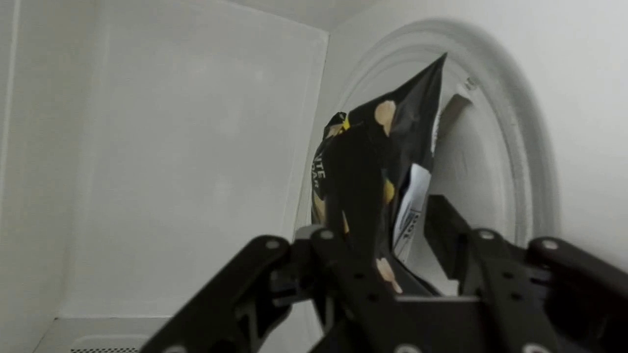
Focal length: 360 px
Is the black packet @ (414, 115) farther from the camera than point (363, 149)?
no
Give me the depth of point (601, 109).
Estimated at 5.0 in.
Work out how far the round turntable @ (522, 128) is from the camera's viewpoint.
I'd say 6.1 in.
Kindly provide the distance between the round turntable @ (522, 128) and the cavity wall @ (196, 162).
~13.0 in
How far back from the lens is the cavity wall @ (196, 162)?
Depth: 15.7 in.
